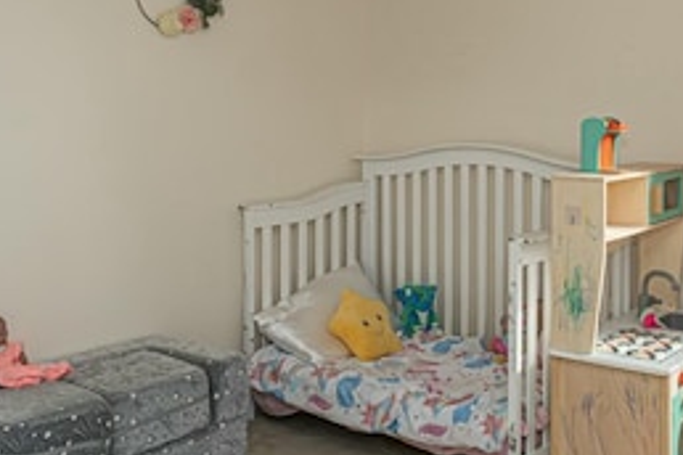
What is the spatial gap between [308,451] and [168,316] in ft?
2.48

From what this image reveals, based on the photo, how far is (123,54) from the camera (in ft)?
11.2

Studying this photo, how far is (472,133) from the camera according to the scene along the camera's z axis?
3.87m

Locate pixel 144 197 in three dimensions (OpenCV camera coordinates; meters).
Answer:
(-0.73, -0.13, 3.54)

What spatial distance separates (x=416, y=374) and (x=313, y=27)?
5.34ft

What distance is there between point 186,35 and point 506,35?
1.31m

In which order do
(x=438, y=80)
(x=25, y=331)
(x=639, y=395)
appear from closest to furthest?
(x=639, y=395)
(x=25, y=331)
(x=438, y=80)

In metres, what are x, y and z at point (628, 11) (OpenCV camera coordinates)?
(1.10, -0.83, 3.24)

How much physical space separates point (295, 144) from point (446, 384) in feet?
4.35

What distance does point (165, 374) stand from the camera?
10.2 feet

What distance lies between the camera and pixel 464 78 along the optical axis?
3876 mm

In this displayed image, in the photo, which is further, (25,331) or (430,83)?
(430,83)

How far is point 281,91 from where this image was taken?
12.9 ft

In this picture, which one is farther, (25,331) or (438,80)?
(438,80)

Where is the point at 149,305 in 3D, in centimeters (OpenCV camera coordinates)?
(-71, 28, 361)

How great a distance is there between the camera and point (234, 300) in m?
3.87

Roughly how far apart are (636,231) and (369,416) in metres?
1.15

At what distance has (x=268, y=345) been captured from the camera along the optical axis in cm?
376

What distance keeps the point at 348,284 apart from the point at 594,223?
147cm

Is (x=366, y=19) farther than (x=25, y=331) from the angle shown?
Yes

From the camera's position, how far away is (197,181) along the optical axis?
3.70 meters

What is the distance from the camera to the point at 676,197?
10.2 feet

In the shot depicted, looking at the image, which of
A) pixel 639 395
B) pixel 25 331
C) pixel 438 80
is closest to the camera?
pixel 639 395
